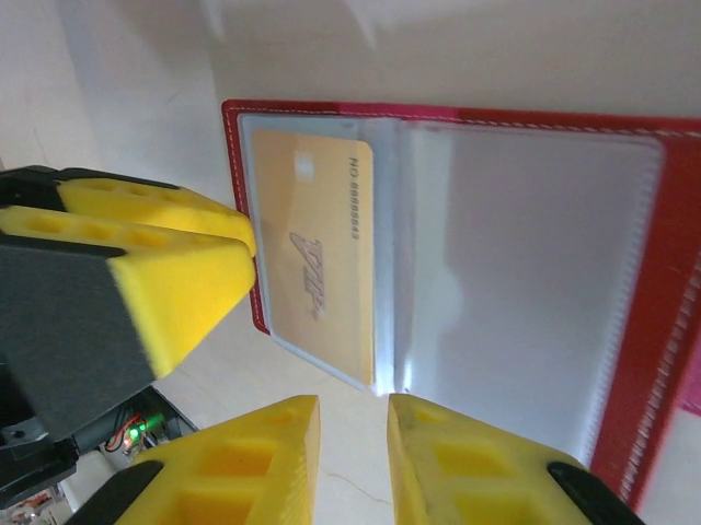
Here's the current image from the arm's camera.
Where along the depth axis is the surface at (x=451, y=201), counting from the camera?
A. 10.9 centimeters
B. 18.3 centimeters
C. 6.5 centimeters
A

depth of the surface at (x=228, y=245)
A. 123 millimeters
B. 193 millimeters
A

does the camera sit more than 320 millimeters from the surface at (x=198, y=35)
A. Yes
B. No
B

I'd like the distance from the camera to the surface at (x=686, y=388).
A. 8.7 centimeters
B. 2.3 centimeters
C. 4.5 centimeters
A

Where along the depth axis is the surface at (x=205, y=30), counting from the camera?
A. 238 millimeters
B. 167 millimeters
B

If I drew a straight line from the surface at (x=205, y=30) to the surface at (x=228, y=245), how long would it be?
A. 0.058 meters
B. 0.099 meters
B

